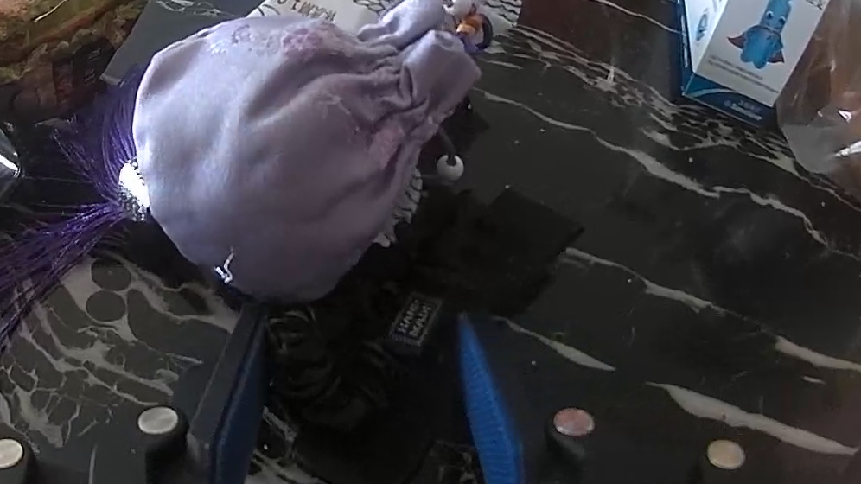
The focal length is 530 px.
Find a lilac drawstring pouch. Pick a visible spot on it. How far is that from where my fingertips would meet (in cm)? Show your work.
Where the fingertips would meet: at (366, 326), depth ≈ 12.9 cm
Lilac drawstring pouch: at (281, 133), depth ≈ 9.5 cm
Forward = object depth − fingertip depth = 9.5 − 12.9 = -3.4 cm
Right of the fingertips ≈ -1.6 cm
Down from the fingertips ≈ -4.5 cm
Total distance = √(forward² + right² + down²) = √((-3.4)² + (-1.6)² + (-4.5)²) = 5.9 cm
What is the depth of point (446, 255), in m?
0.146
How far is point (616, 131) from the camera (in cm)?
18.0
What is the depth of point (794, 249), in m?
0.145
